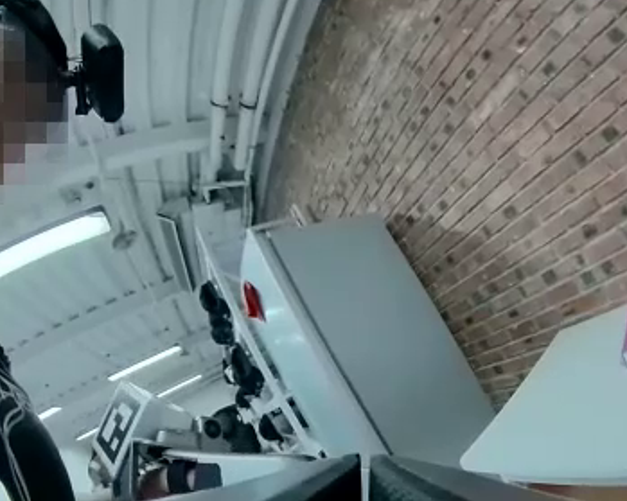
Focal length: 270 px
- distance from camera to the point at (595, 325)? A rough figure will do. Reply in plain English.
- 496 millimetres.
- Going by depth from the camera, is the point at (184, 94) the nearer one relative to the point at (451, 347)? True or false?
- False.
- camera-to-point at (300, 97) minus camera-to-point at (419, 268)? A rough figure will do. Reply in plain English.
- It's 521 millimetres deeper.
